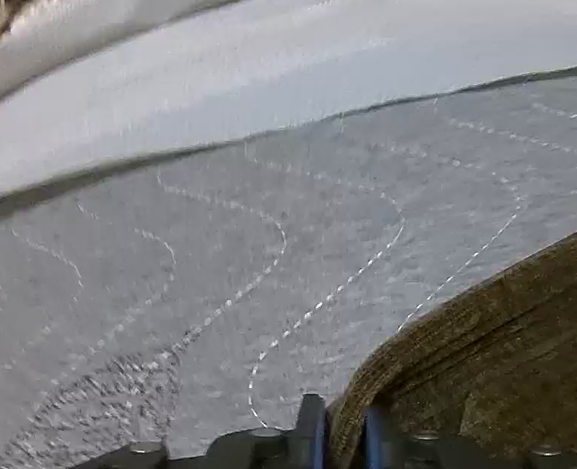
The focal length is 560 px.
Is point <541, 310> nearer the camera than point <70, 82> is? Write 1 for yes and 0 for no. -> 1
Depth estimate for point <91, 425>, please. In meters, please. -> 0.208 m, roughly.
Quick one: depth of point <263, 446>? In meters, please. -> Depth: 0.099 m.
